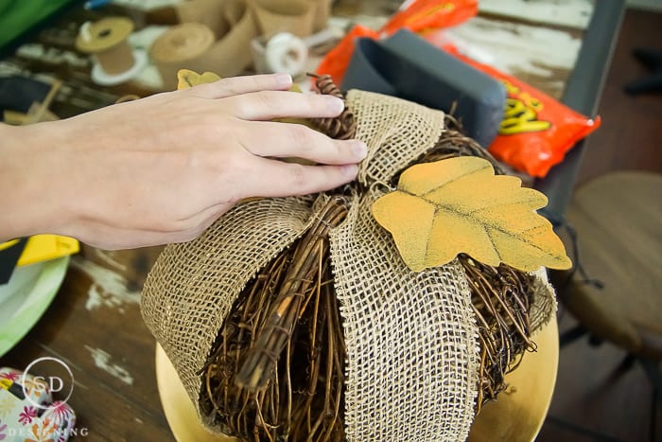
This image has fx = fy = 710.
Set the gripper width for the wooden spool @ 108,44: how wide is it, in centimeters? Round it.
Roughly 6 cm.
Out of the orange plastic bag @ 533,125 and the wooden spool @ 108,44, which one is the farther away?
The wooden spool.
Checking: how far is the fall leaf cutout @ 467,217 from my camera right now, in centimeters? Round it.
Roughly 42 cm.
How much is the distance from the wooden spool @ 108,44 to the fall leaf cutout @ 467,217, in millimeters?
Roughly 457 mm.
